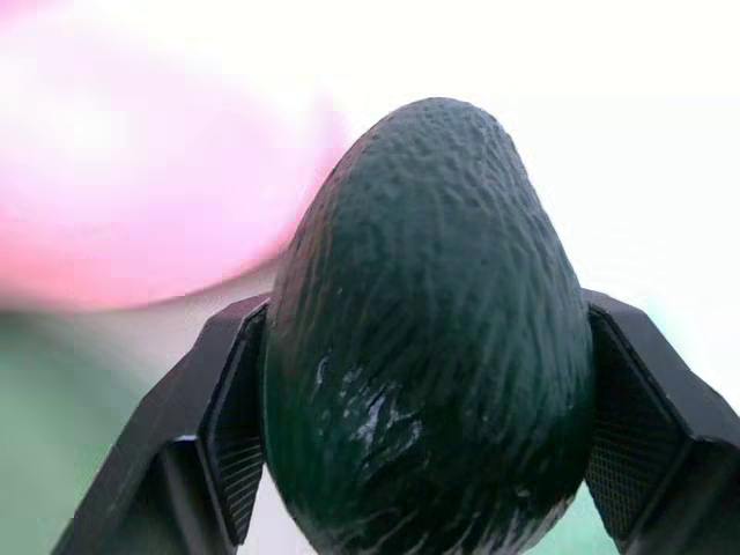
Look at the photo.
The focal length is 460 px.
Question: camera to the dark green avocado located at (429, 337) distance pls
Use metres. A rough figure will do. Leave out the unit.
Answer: 0.06

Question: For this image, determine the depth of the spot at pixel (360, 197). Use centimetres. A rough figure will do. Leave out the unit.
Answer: 7

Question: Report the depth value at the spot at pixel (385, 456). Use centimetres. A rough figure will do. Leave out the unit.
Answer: 5

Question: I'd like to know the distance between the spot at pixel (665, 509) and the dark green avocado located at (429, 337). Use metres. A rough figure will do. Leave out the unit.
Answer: 0.04

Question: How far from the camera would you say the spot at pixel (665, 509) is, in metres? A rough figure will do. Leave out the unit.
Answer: 0.06

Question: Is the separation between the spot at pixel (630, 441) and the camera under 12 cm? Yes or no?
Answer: yes

